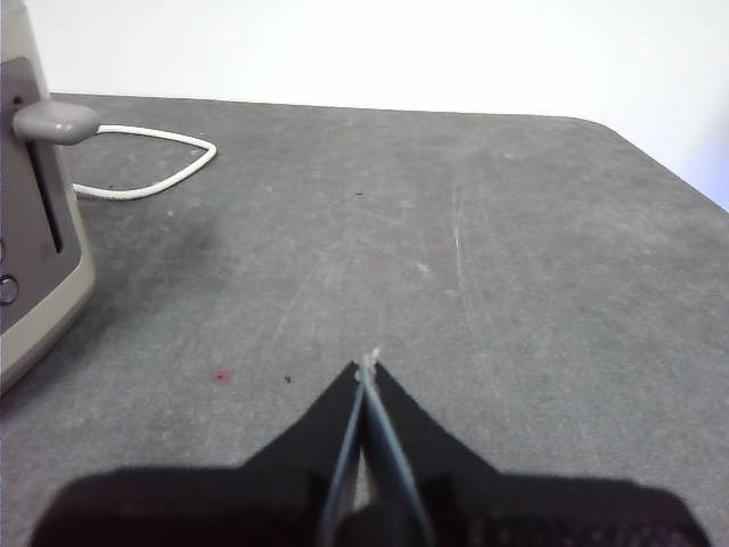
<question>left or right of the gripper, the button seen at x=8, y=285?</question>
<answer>Left, as far as I can tell.</answer>
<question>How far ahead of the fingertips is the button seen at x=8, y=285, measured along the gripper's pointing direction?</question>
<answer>Looks like 10 cm.</answer>
